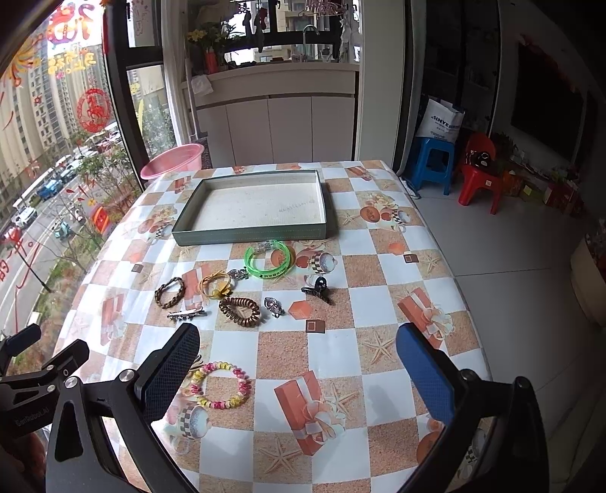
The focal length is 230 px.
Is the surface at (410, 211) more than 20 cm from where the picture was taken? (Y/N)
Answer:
Y
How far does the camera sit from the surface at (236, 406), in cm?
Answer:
22.5 cm
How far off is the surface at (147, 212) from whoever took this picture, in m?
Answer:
0.493 m
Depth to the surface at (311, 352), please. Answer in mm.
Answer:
272 mm
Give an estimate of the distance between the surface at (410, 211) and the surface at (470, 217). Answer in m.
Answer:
1.424 m
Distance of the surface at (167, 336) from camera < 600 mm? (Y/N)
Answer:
Y
